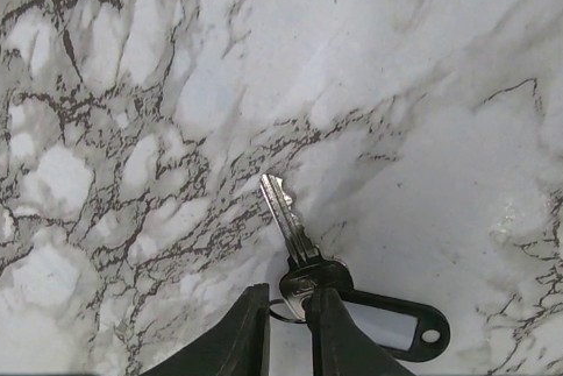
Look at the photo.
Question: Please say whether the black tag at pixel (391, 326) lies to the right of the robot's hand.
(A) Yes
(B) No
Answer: A

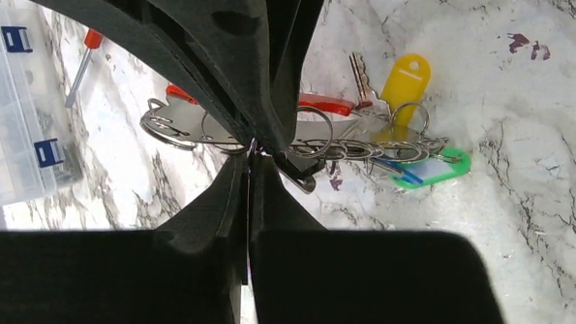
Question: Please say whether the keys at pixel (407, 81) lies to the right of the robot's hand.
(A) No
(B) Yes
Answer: B

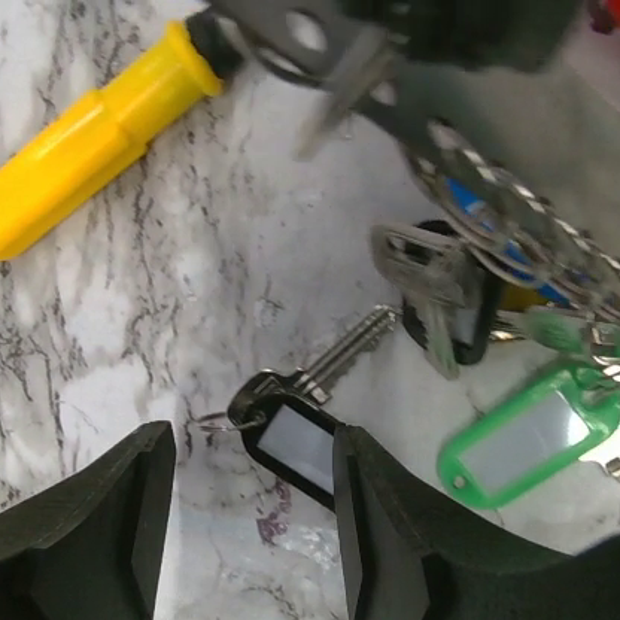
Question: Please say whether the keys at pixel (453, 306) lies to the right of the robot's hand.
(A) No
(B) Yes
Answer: B

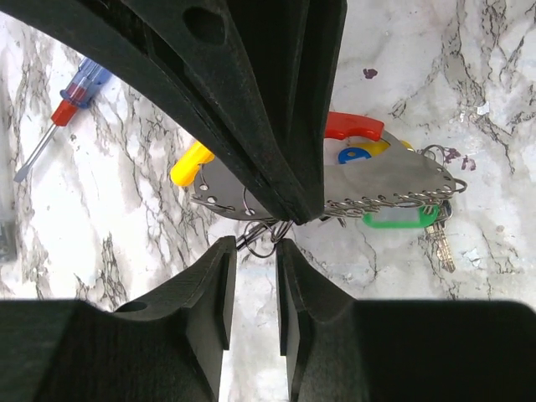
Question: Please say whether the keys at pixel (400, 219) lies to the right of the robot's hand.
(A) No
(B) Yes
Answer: B

